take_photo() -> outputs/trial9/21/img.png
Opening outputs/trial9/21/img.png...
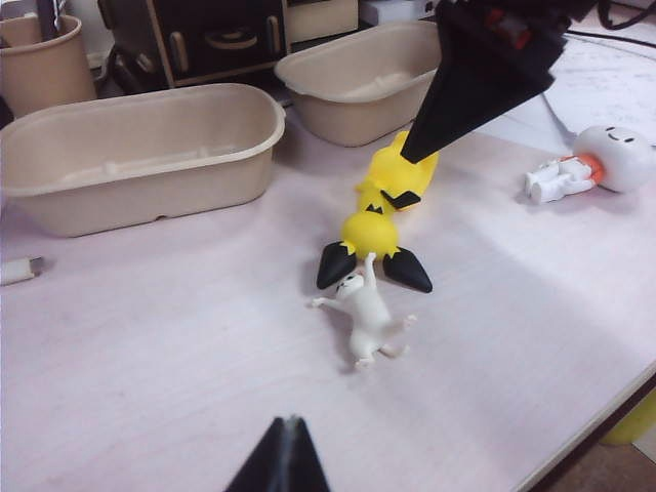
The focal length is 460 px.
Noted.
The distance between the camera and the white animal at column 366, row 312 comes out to 227 mm.
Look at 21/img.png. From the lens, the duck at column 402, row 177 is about 282 mm away.
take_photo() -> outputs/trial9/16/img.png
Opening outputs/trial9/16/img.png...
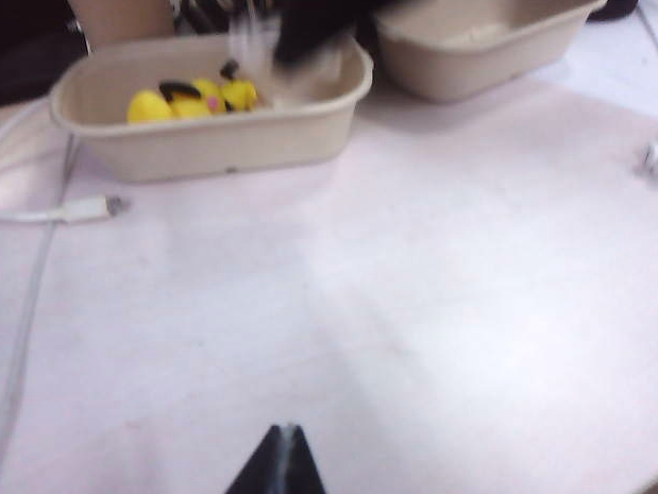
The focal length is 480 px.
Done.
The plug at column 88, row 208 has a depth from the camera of 273 mm.
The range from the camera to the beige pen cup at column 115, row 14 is 319 mm.
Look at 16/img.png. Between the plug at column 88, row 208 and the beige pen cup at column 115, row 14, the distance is 139 mm.
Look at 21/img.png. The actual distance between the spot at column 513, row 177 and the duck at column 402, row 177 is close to 106 mm.
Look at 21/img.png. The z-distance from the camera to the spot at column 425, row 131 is 248 mm.
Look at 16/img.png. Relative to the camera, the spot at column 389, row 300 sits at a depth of 228 mm.
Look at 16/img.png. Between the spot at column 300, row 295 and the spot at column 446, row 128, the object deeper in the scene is the spot at column 446, row 128.
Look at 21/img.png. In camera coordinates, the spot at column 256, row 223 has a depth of 308 mm.
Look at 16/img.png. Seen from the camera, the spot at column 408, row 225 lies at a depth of 264 mm.
